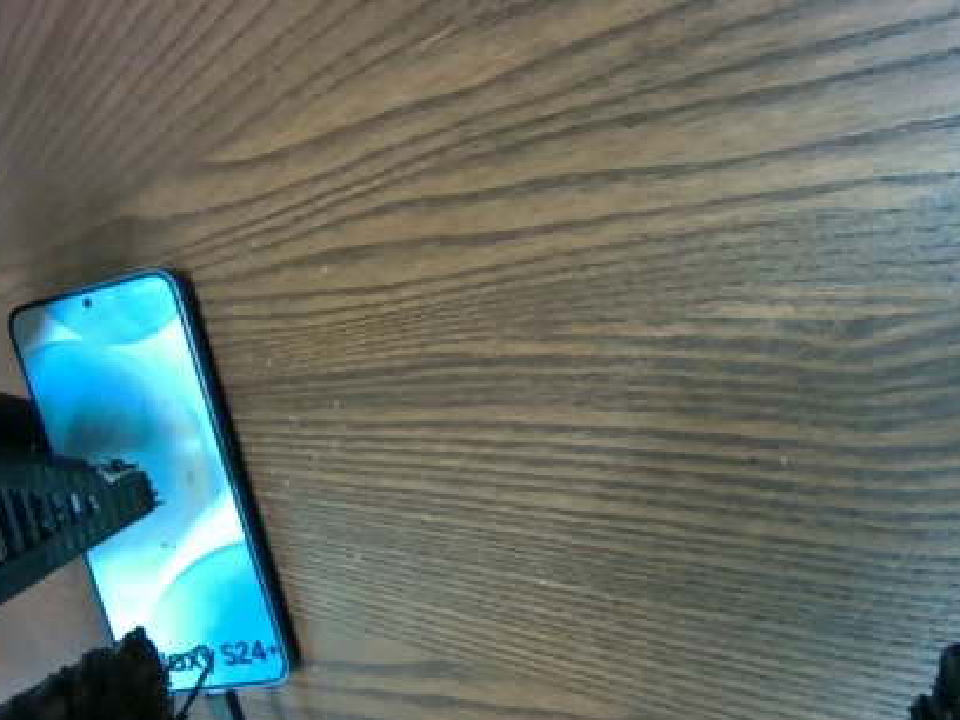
How far sideways must you move the gripper to be aligned with the phone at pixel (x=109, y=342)?
[A] right by 16 centimetres
[B] left by 16 centimetres

[B]

How far forward along the gripper's axis does the phone sit relative to the gripper's fingertips?
[A] 102 centimetres
[B] 18 centimetres
[C] 32 centimetres
[D] 57 centimetres

[B]

